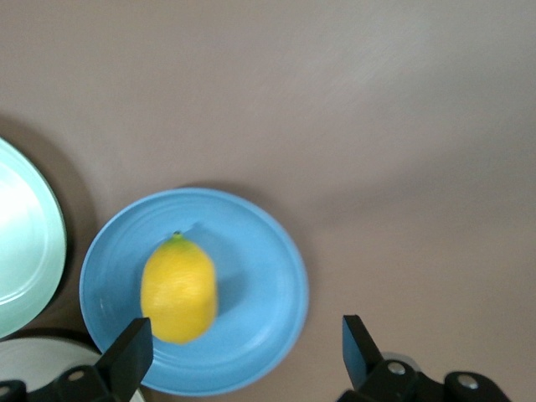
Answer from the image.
fingers to the lemon forward along the gripper's axis (centimeters) = 8.1
gripper lateral delta to the lemon (centimeters; count right as positive) = -5.7
